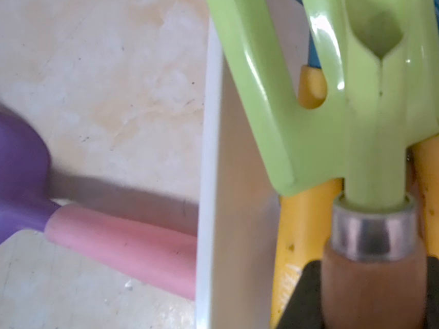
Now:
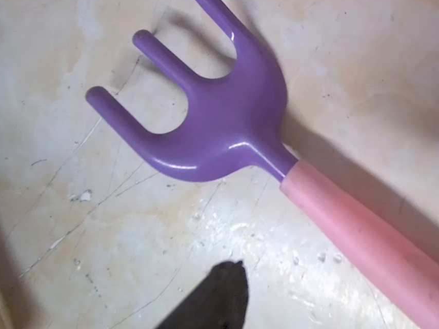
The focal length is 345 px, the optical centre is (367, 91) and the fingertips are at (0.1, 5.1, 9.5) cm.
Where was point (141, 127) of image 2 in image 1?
out of view
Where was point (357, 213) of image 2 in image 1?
[126, 231]
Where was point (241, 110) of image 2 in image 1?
out of view
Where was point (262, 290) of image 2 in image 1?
out of view
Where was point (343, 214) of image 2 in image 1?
[108, 237]
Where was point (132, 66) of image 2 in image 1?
out of view
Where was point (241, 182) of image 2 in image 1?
[31, 251]
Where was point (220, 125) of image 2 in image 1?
out of view
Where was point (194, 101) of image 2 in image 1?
out of view
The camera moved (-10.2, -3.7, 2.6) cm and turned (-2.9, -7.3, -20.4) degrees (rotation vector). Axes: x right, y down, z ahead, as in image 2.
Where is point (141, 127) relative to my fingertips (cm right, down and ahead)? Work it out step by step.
Match in image 1: out of view, so can't triangulate
Depth ≈ 16.1 cm
Right of the camera = (x - centre x) * depth / focal length = (141 - 367) * 16.1 / 345 = -10.5 cm
Down from the camera = (y - centre y) * depth / focal length = (127 - 91) * 16.1 / 345 = 1.7 cm
From the fingertips = (right, down, depth) - fingertips = (-10.5, 1.7, 16.1) - (0.1, 5.1, 9.5) = (-10.6, -3.4, 6.6) cm
Would closing now pinch that exact spot? no
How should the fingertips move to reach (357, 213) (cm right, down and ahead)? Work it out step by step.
Match in image 1: (126, 231)
Lens distortion: small
Corrected for the turn = (126, 231) rotated by (2.9, 7.3, 20.4) degrees = (161, 125)
Disparity in x = 161 - 357 = -196 px
Pixels from centre = 161 - 367 = -206 px
Depth = (focal length * move right - pixels from centre * move ahead) / disparity = (345 * (-10.2) - (-206) * 2.6) / (-196) = (-3519 - (-535.6)) / (-196) = -2983.4 / (-196) = 15.2 cm
Right of the camera ≈ -0.4 cm
Down from the camera ≈ 5.0 cm
From the fingertips = (right, down, depth) - fingertips = (-0.4, 5.0, 15.2) - (0.1, 5.1, 9.5) = (-0.5, -0.1, 5.7) cm
Would closing now pinch that exact spot? no
